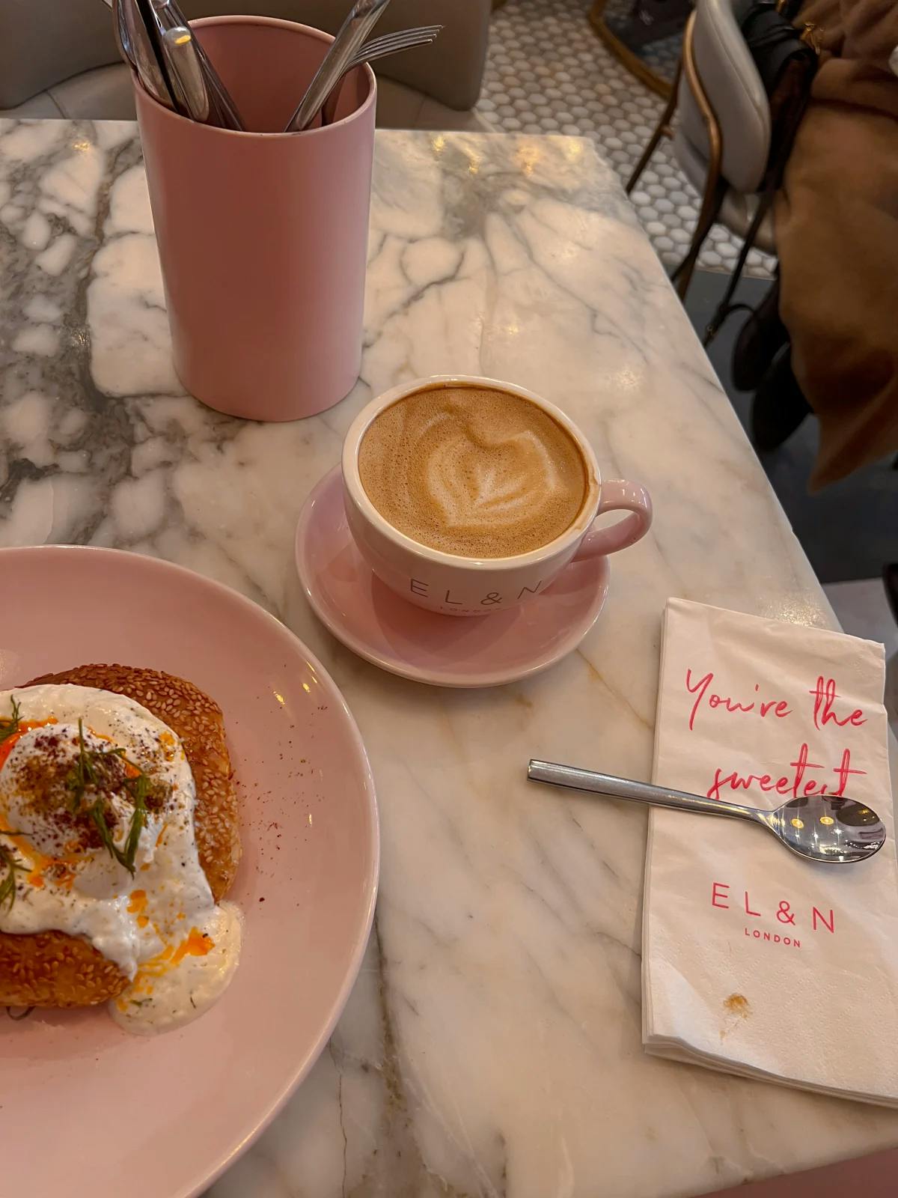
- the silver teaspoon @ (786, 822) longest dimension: 5.6 inches
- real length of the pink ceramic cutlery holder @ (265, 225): 6.8 inches
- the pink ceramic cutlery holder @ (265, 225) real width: 3.5 inches
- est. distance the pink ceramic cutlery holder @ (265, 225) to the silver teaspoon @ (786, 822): 12.5 inches
